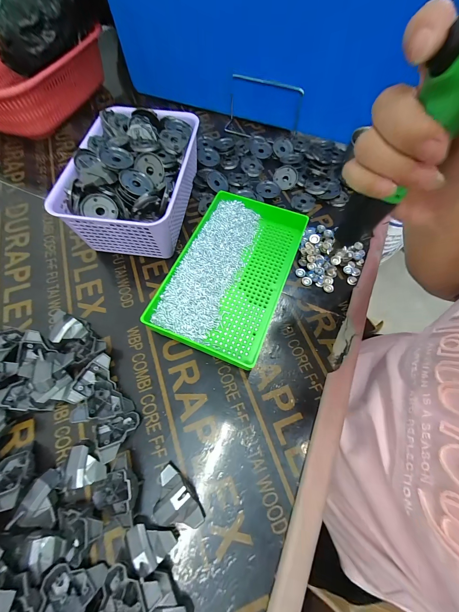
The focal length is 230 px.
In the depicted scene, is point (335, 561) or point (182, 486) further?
point (335, 561)

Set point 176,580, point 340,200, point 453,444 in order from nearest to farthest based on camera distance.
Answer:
point 453,444 < point 176,580 < point 340,200

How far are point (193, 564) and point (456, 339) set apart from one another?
0.325 metres

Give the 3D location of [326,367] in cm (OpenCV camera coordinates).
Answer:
(12.4, 7.9, 29.9)

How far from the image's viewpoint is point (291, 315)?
0.329m

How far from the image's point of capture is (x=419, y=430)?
0.697 feet

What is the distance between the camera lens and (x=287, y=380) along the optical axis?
0.292m

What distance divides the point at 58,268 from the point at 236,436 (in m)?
0.355

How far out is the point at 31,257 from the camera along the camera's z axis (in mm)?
367

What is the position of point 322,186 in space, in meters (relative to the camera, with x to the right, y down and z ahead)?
(0.163, -0.210, 0.411)

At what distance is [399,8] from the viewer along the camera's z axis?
37.8 centimetres

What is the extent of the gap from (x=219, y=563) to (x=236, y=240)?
365 millimetres

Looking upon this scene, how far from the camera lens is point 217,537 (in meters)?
0.230

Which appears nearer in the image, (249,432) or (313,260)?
(249,432)

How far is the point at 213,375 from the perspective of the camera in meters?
0.295

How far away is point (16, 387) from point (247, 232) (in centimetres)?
35.7

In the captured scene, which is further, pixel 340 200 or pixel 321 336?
pixel 340 200

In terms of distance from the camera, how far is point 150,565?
0.702ft

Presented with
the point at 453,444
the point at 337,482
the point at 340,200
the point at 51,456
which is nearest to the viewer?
the point at 453,444

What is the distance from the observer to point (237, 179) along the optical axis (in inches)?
16.59

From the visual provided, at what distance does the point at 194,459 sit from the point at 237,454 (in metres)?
0.047

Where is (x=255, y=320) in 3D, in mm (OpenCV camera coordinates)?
(35, 19, 312)

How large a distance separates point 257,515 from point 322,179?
1.613 ft
